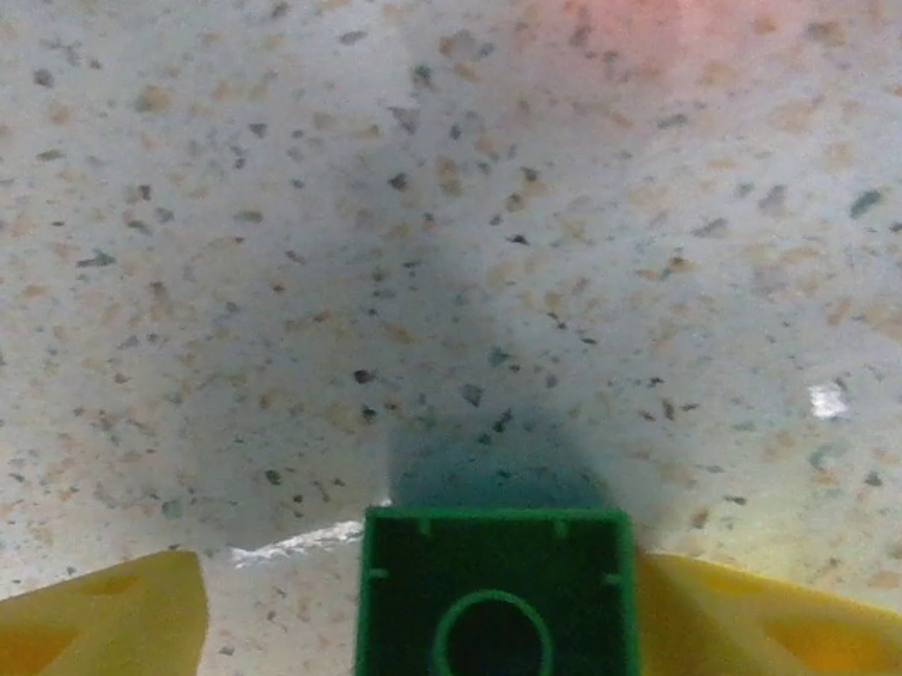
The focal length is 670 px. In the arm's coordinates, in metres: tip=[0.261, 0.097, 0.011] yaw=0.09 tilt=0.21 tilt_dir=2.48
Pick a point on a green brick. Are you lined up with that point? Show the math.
Green brick: at (497, 620)
Going straight down, the gripper lands at: (415, 584)
Gap right in the picture ≈ 0.011 m
Gap up in the picture ≈ 0.002 m
Picture right, in the arm's axes = (cos(yaw), sin(yaw)) = (cos(0.09), sin(0.09)) = (0.996, 0.090)
Picture up, in the arm's axes = (-sin(yaw), cos(yaw)) = (-0.090, 0.996)
Move = gap right × picture right + gap up × picture up = 0.011 × (0.996, 0.090) + 0.002 × (-0.090, 0.996) = (0.011, 0.003) m
Goal = tip + move = (0.261, 0.097) + (0.011, 0.003) = (0.272, 0.100) m
Length of the move = √(0.011² + 0.003²) = 0.011 m
Lined up (within 0.02 m)? 0.011 < 0.02, so yes
